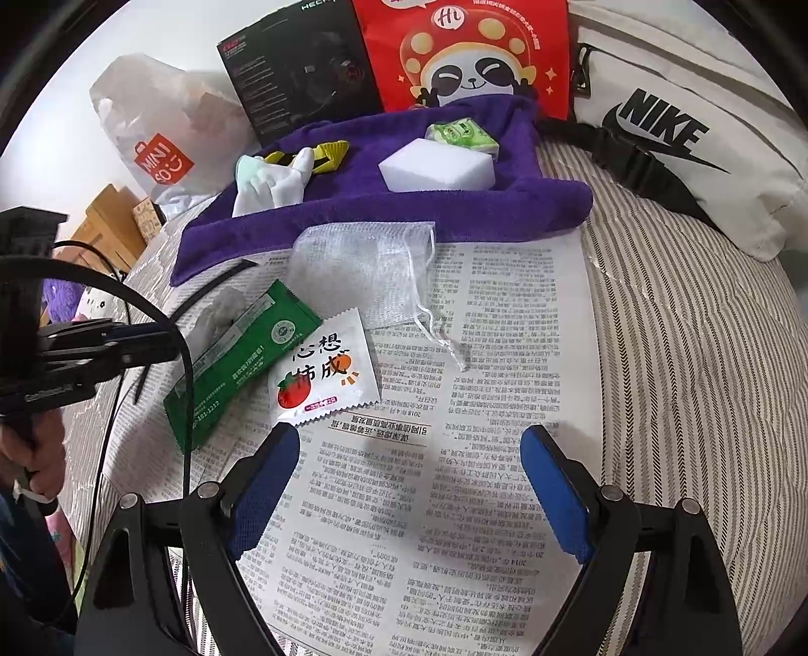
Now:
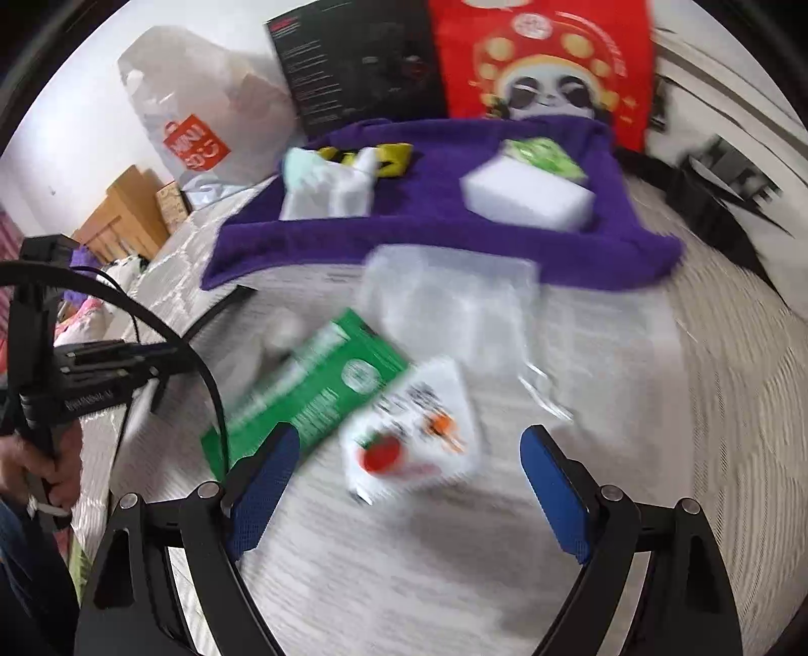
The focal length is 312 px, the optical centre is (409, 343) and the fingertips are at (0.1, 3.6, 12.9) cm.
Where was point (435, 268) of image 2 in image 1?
[348, 239]
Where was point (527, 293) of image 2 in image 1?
[426, 250]
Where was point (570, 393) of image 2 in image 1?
[462, 330]
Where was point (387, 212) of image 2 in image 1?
[313, 199]
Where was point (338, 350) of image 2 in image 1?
[268, 314]
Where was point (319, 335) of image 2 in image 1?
[255, 305]
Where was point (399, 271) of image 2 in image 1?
[319, 246]
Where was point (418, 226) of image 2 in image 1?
[336, 206]
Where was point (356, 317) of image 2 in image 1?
[283, 287]
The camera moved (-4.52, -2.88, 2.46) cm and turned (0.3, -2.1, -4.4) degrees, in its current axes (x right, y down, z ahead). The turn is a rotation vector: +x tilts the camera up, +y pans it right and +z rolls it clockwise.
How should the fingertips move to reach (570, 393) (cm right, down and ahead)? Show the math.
Match in image 1: (462, 330)
Lens distortion: too large to triangulate
Depth ≈ 13.8 cm
Right of the camera ≈ 7.9 cm
Down from the camera ≈ 2.5 cm
From the fingertips = (right, down, depth) - fingertips = (7.9, 2.5, 13.8) - (0.1, 3.6, 12.9) = (7.8, -1.1, 0.9) cm
Between the fingers? no
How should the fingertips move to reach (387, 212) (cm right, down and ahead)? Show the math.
Match in image 1: (313, 199)
Lens distortion: too large to triangulate
Depth ≈ 24.3 cm
Right of the camera ≈ -1.8 cm
Down from the camera ≈ -10.9 cm
From the fingertips = (right, down, depth) - fingertips = (-1.8, -10.9, 24.3) - (0.1, 3.6, 12.9) = (-1.9, -14.5, 11.4) cm
Between the fingers? no
